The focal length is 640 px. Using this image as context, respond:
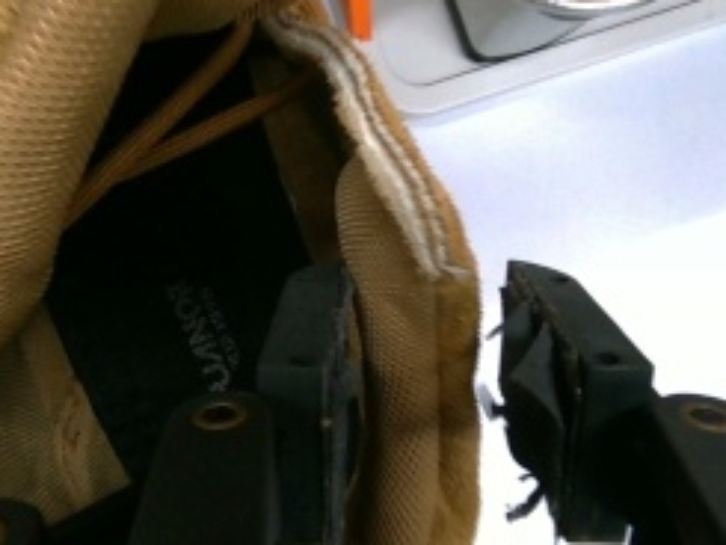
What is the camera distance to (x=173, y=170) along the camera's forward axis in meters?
0.17

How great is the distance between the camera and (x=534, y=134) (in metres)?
0.24

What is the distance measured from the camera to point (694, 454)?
6.4cm

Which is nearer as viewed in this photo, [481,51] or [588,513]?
[588,513]

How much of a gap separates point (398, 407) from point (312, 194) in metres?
0.10

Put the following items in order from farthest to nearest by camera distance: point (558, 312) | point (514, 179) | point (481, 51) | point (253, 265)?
1. point (514, 179)
2. point (481, 51)
3. point (253, 265)
4. point (558, 312)

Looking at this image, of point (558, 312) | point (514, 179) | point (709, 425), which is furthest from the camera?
point (514, 179)

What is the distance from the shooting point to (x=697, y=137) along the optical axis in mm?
256

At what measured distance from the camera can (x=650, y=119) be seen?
0.25 m

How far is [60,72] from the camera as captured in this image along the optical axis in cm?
6.2

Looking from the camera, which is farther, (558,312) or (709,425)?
(558,312)

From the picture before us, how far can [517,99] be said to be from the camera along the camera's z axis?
24.0 centimetres

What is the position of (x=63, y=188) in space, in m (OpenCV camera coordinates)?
(-0.032, -0.009, 0.069)

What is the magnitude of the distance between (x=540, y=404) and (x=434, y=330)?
0.061 ft

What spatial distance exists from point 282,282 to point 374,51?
0.09 m

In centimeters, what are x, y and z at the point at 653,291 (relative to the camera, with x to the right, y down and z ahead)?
(11.8, 0.8, 25.8)

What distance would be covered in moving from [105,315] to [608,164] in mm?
190

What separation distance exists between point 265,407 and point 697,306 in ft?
0.80

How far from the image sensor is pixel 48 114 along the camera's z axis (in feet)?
0.21

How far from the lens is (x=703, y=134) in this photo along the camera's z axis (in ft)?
0.84

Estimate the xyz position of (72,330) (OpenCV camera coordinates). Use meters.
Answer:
(-0.077, 0.015, 0.171)

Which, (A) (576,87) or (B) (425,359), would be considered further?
(A) (576,87)

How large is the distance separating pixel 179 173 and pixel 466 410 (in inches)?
4.38
